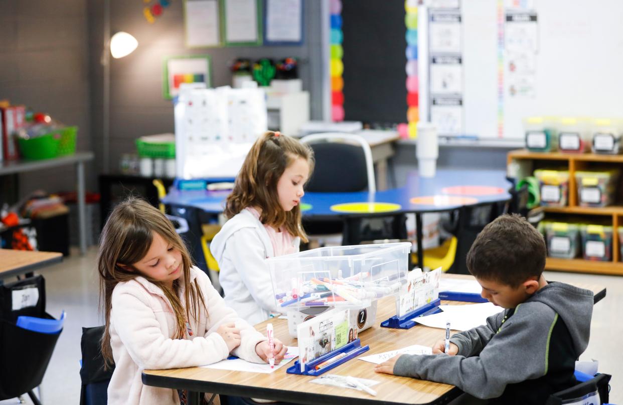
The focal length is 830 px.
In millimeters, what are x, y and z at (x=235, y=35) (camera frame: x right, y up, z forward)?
(-590, 1300, 6465)

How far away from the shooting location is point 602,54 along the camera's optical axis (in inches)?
212

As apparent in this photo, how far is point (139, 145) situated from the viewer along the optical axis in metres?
6.34

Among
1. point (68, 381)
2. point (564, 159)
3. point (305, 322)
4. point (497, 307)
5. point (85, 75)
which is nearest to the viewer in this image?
point (305, 322)

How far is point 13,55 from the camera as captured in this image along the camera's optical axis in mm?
6133

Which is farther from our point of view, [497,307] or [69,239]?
[69,239]

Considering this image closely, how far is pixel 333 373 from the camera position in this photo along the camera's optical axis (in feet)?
5.94

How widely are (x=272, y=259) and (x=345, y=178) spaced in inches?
107

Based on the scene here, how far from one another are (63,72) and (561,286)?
5677 mm

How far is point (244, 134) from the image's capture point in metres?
4.88

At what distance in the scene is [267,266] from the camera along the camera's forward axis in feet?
8.04

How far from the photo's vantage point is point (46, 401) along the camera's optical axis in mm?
3412

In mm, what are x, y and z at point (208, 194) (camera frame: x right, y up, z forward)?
(-554, 41, 4500)

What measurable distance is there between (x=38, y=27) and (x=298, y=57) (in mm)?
2011

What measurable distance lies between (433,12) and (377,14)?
41 cm

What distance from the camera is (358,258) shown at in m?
2.05

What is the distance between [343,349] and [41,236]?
4.47 metres

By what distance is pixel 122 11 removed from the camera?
271 inches

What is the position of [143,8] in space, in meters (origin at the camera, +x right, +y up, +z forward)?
(-1.37, 1.58, 6.78)

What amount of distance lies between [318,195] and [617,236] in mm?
2066

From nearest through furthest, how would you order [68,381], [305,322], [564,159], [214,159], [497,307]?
[305,322], [497,307], [68,381], [214,159], [564,159]

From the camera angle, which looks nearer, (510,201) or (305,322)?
(305,322)

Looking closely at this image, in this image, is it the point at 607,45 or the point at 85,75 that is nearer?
the point at 607,45
